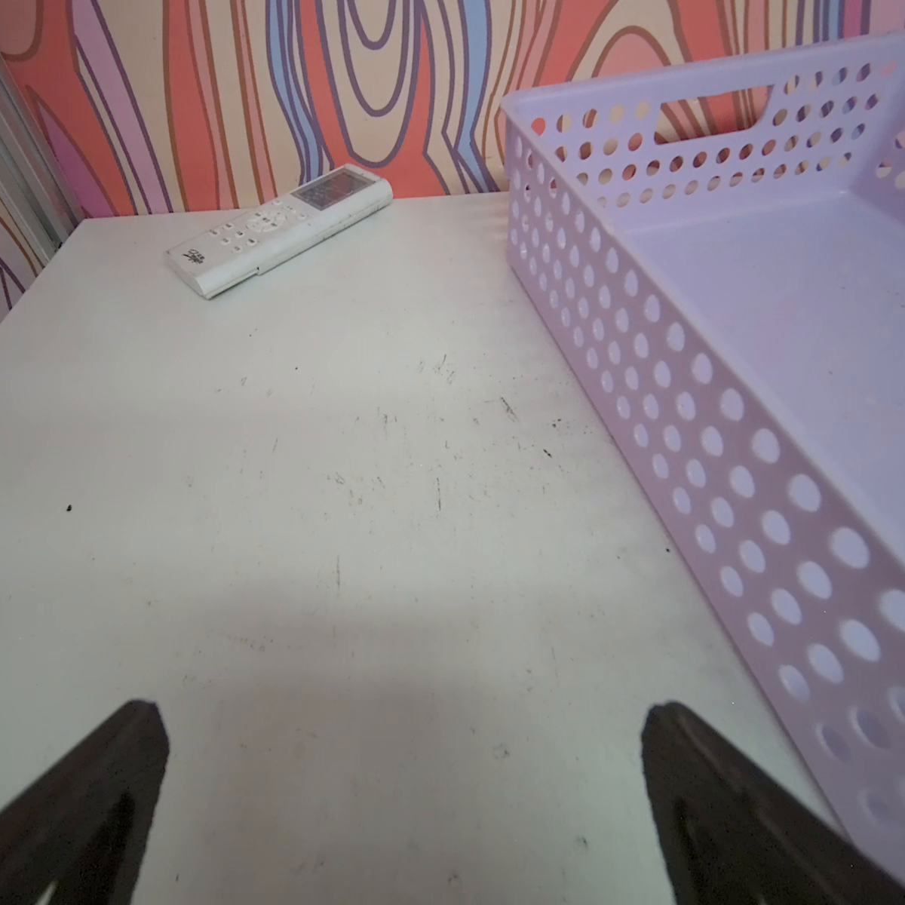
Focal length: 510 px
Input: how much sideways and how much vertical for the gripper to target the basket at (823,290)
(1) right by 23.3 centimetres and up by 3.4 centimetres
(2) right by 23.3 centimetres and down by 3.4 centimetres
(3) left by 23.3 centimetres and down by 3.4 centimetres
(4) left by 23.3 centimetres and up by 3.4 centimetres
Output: 1
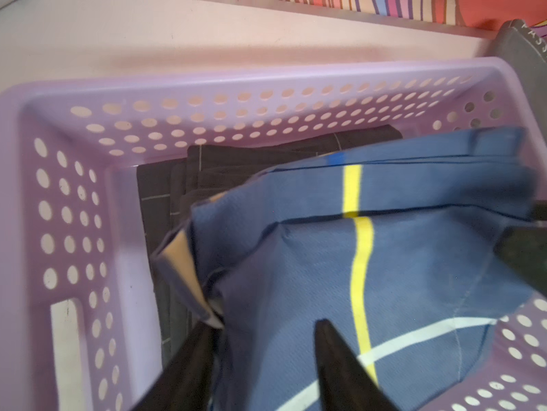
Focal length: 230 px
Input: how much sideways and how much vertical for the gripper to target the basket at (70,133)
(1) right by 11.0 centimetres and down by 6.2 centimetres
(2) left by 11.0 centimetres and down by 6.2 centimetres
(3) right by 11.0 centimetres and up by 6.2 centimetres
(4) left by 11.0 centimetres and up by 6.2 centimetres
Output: 4
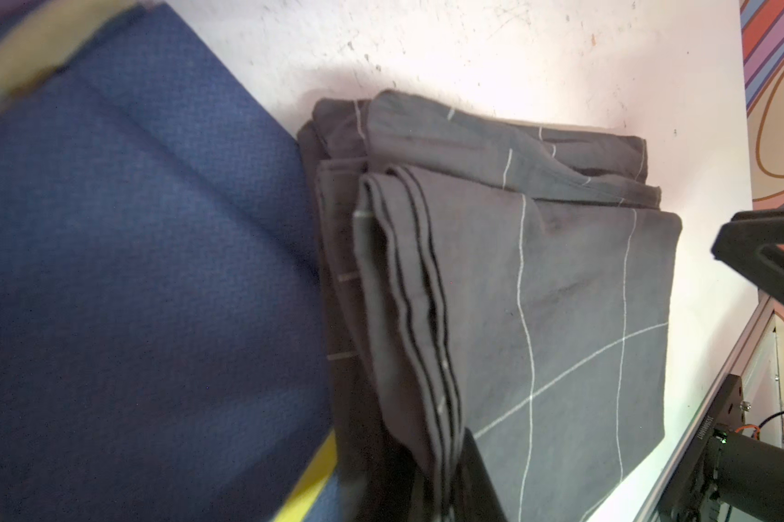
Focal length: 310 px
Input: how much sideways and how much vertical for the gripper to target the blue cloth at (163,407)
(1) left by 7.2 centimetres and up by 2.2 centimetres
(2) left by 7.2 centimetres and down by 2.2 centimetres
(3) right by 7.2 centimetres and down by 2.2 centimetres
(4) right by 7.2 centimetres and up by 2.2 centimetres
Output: 1
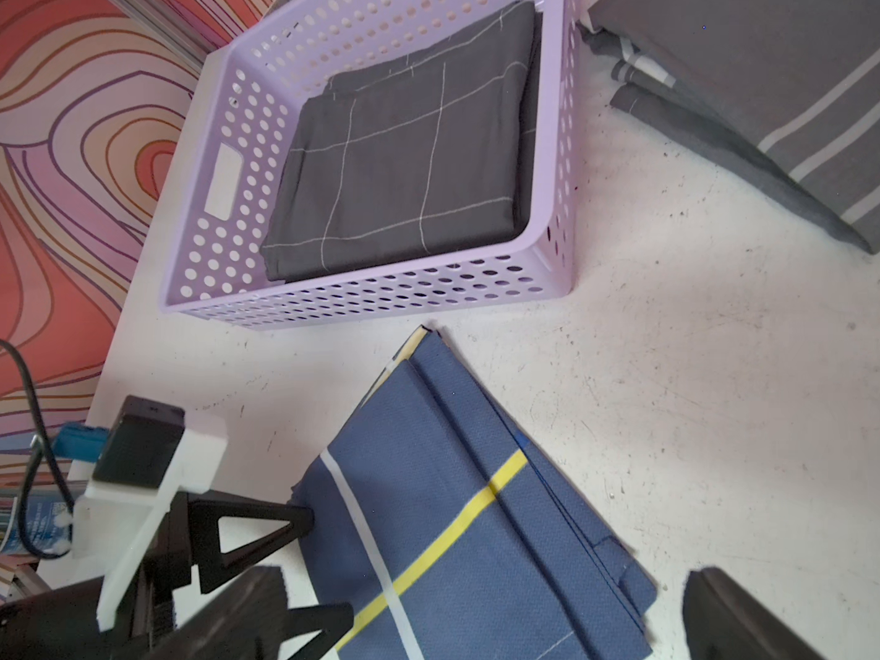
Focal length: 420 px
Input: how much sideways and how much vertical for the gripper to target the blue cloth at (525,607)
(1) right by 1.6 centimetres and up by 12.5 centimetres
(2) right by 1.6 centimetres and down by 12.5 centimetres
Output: 2
